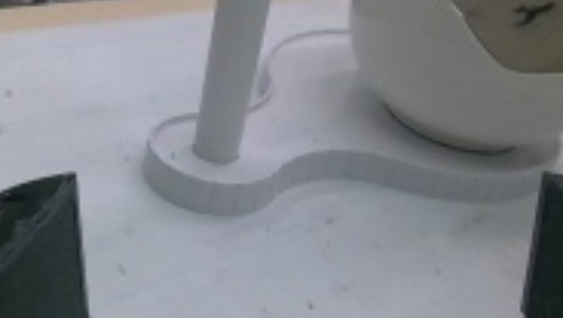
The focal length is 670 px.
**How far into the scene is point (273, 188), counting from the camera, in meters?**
0.284 meters.

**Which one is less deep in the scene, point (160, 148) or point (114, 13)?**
Point (160, 148).

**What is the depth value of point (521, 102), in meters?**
0.294 meters.

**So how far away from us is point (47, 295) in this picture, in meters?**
0.086 meters.

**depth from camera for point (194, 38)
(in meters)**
0.419 meters.

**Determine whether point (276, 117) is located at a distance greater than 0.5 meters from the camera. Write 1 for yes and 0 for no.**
0

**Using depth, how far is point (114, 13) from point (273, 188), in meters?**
0.204 meters.

